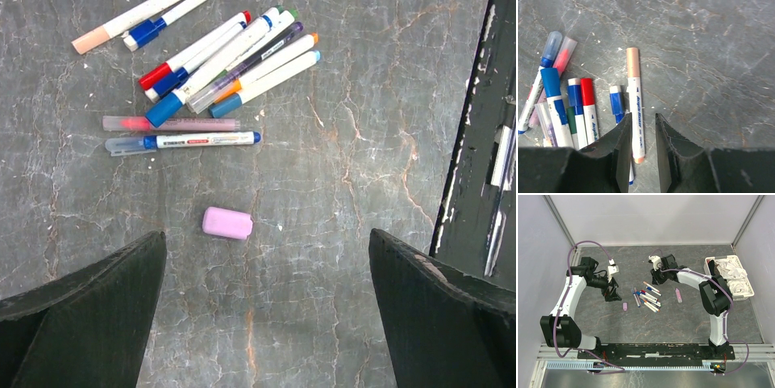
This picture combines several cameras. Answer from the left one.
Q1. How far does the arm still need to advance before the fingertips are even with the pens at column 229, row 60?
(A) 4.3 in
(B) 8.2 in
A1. B

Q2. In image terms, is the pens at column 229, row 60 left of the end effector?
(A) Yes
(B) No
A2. A

